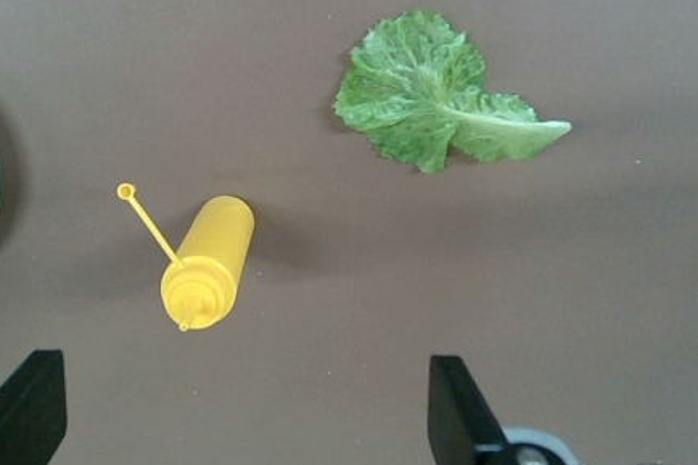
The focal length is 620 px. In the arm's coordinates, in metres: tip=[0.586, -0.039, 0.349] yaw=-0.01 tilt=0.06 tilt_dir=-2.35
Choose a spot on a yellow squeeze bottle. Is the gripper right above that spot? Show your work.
Yellow squeeze bottle: at (205, 269)
Spot straight below the gripper: (295, 146)
Offset right in the picture ≈ -0.051 m
Offset up in the picture ≈ -0.053 m
Picture right, in the arm's axes = (cos(yaw), sin(yaw)) = (cos(-0.01), sin(-0.01)) = (1.000, -0.010)
Picture up, in the arm's axes = (-sin(yaw), cos(yaw)) = (0.010, 1.000)
Move = offset right × picture right + offset up × picture up = -0.051 × (1.000, -0.010) + (-0.053) × (0.010, 1.000) = (-0.052, -0.052) m
Goal = tip + move = (0.586, -0.039) + (-0.052, -0.052) = (0.534, -0.091) m
Length of the move = √((-0.052)² + (-0.052)²) = 0.074 m
Lined up (within 0.02 m)? 0.074 ≥ 0.02, so no
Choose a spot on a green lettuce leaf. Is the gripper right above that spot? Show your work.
Green lettuce leaf: at (412, 92)
Spot straight below the gripper: (295, 146)
Offset right in the picture ≈ 0.093 m
Offset up in the picture ≈ 0.045 m
Picture right, in the arm's axes = (cos(yaw), sin(yaw)) = (cos(-0.01), sin(-0.01)) = (1.000, -0.010)
Picture up, in the arm's axes = (-sin(yaw), cos(yaw)) = (0.010, 1.000)
Move = offset right × picture right + offset up × picture up = 0.093 × (1.000, -0.010) + 0.045 × (0.010, 1.000) = (0.093, 0.044) m
Goal = tip + move = (0.586, -0.039) + (0.093, 0.044) = (0.679, 0.005) m
Length of the move = √(0.093² + 0.044²) = 0.103 m
Lined up (within 0.02 m)? 0.103 ≥ 0.02, so no
